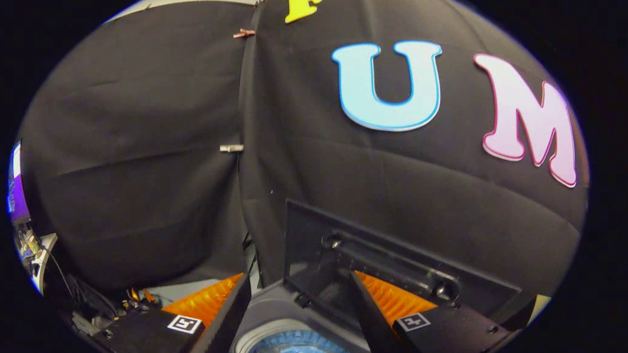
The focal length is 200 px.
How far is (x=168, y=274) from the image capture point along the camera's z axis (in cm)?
82.4

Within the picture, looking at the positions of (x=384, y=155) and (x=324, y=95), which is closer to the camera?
(x=384, y=155)

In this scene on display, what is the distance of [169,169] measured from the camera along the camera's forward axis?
717mm

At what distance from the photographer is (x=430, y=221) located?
17.77 inches

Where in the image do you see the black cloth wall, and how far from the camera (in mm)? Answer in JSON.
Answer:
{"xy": [138, 169], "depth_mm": 606}

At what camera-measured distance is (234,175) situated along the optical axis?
96.4 cm

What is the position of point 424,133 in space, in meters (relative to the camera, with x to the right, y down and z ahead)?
(0.275, -0.129, 0.432)

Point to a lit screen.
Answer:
(17, 194)

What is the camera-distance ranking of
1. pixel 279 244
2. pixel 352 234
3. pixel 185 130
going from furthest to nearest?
pixel 279 244, pixel 185 130, pixel 352 234

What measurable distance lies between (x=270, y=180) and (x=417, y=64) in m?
0.787

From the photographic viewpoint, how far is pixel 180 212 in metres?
0.793

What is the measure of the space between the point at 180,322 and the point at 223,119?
95.8 cm

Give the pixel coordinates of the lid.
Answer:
(381, 255)

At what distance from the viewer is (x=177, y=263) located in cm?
85.2

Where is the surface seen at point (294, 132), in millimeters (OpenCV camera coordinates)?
(-72, -194, 738)

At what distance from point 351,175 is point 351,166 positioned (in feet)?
0.114

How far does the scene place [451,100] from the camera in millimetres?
360

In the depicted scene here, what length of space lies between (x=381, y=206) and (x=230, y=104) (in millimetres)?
830

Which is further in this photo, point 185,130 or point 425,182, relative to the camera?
point 185,130

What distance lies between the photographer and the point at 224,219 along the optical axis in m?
1.009
